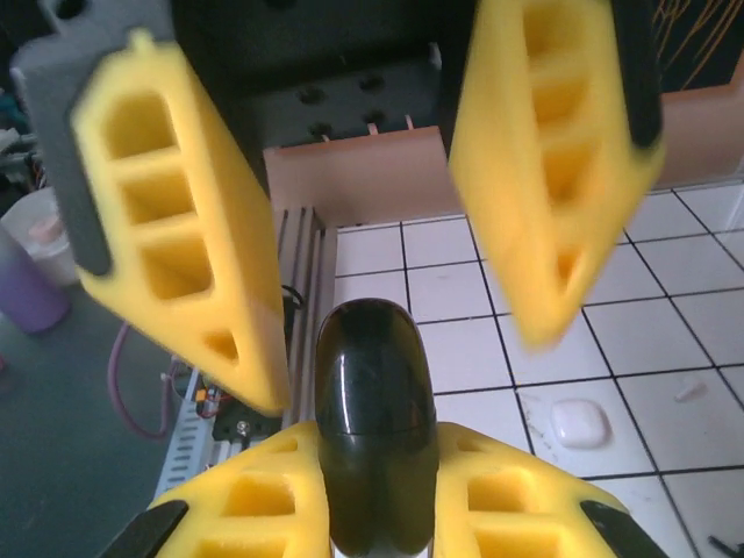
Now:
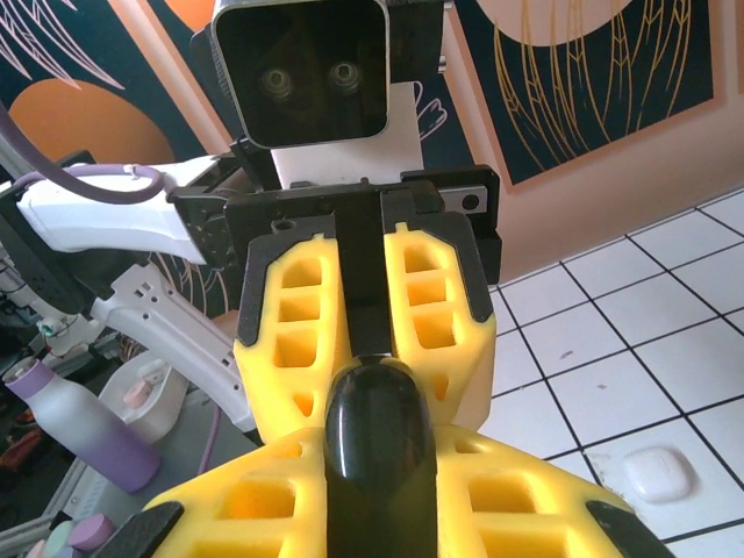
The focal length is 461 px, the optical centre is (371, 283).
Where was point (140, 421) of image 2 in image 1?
[50, 260]
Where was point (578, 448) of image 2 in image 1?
[512, 386]
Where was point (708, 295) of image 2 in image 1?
[660, 276]
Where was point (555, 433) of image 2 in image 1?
[494, 367]
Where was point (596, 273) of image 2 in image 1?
hidden
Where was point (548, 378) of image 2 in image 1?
[497, 315]
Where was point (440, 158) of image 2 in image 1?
hidden
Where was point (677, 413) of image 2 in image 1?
[608, 374]
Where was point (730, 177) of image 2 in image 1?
[706, 169]
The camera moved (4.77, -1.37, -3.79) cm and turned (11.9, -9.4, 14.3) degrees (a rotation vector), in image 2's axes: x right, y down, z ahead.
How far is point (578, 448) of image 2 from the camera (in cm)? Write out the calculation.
Match in image 1: (512, 386)
Lens distortion: small
With the camera's turn undone = (512, 386) rotated by (-11.9, 9.4, -14.3) degrees = (650, 449)
Disparity in x = 650 - 578 = 72 px
Pixels from centre = 650 - 371 = 279 px
Depth = (focal length * move right - pixels from centre * move ahead) / disparity = (461 * 4.77 - 279 * (-3.79)) / 72 = (2198.97 - (-1057.41)) / 72 = 3256.38 / 72 = 45.2 cm
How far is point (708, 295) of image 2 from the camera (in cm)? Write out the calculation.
Match in image 1: (660, 276)
Lens distortion: small
With the camera's turn undone = (660, 276) rotated by (-11.9, 9.4, -14.3) degrees = (779, 286)
Disparity in x = 779 - 708 = 71 px
Pixels from centre = 779 - 371 = 408 px
Depth = (focal length * move right - pixels from centre * move ahead) / disparity = (461 * 4.77 - 408 * (-3.79)) / 71 = (2198.97 - (-1546.32)) / 71 = 3745.29 / 71 = 52.8 cm
